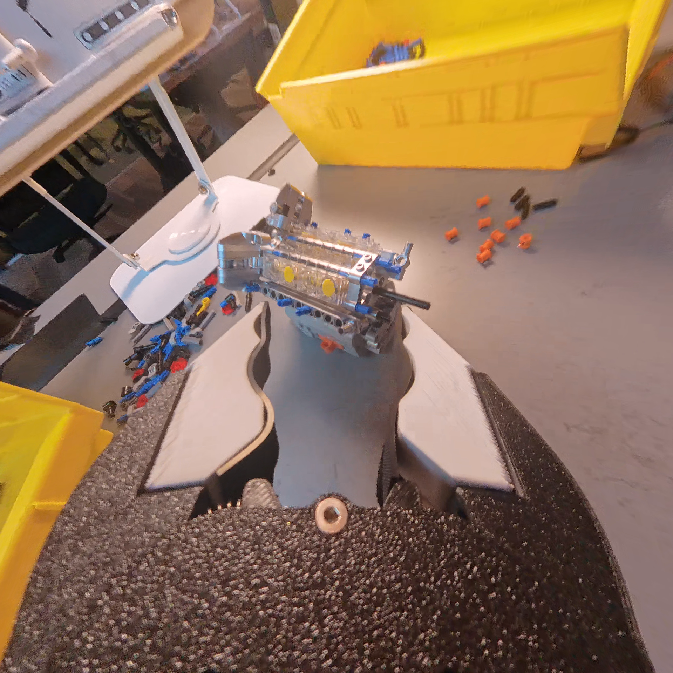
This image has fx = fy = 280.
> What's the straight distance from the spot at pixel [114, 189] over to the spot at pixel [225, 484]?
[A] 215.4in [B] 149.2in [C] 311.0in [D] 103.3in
B
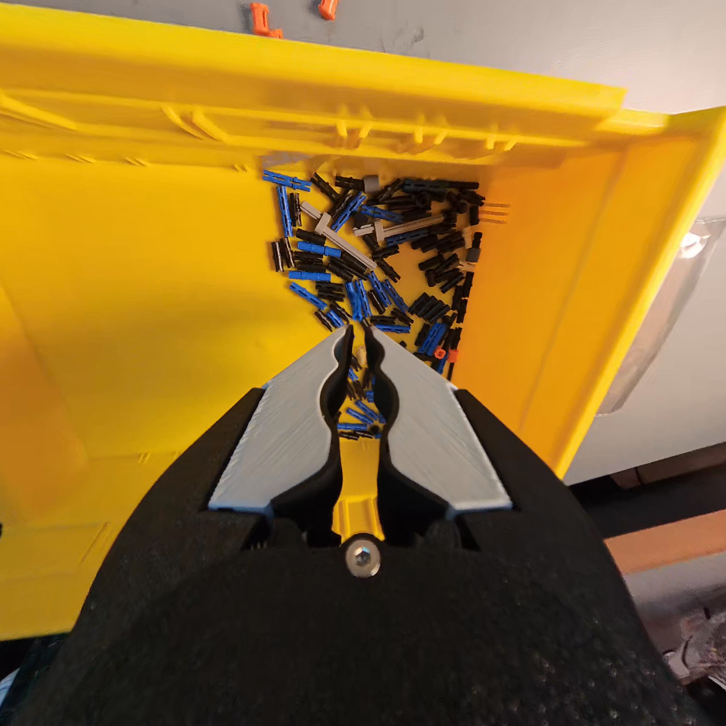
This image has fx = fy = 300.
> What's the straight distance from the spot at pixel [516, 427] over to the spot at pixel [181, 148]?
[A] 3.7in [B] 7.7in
B
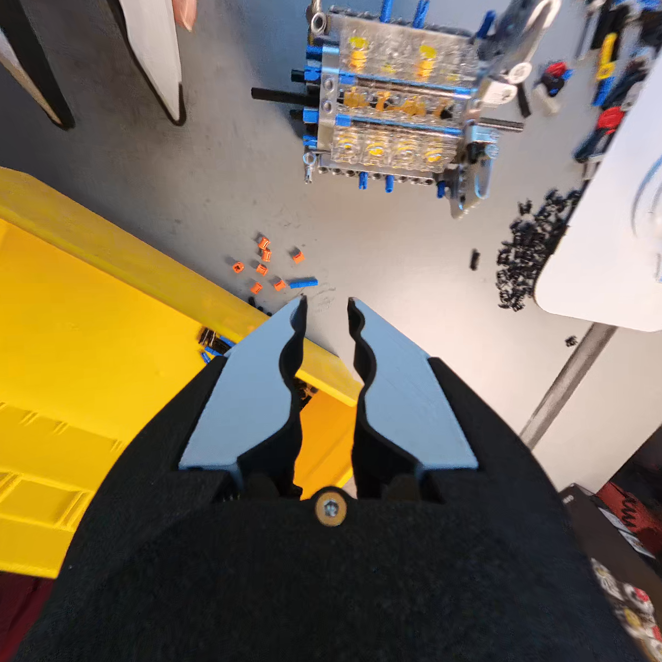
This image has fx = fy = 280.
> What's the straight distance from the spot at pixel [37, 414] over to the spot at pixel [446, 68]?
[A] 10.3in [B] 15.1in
B
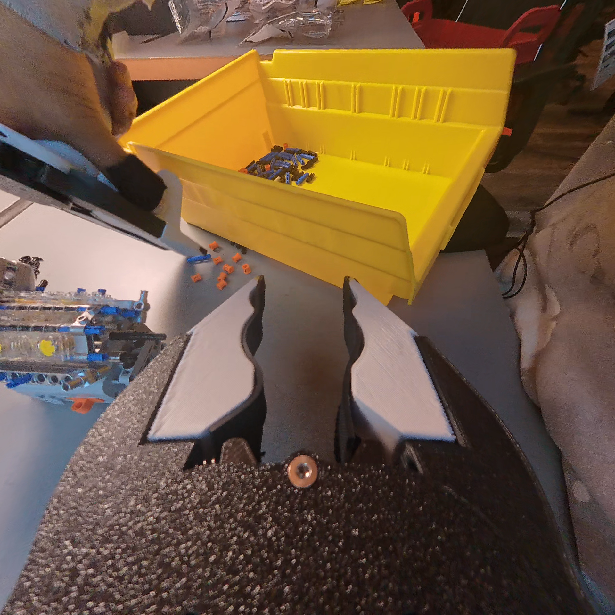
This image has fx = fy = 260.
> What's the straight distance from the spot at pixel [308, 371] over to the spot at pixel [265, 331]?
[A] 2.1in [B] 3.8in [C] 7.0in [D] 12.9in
A
